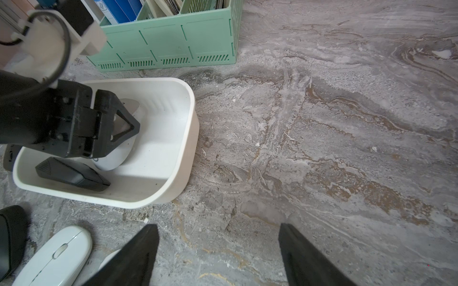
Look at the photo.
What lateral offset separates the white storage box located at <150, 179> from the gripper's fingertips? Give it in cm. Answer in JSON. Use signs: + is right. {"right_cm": -10.7}
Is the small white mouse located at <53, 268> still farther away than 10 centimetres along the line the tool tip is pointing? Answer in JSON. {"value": false}
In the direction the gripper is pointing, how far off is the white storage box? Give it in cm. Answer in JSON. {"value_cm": 12.9}
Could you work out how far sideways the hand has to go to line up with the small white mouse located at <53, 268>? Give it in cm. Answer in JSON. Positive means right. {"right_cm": -20.0}
